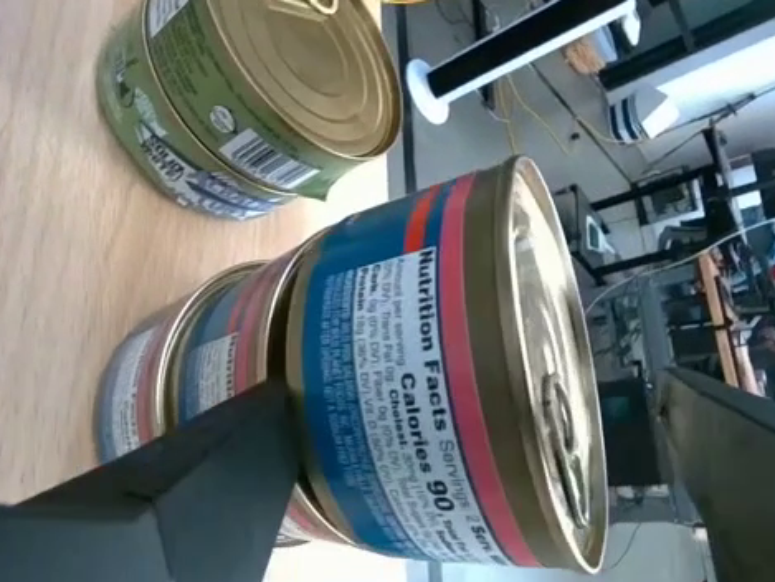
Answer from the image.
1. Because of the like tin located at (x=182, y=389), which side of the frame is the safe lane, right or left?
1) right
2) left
1) right
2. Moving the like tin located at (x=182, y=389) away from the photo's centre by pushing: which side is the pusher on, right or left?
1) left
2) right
2) right
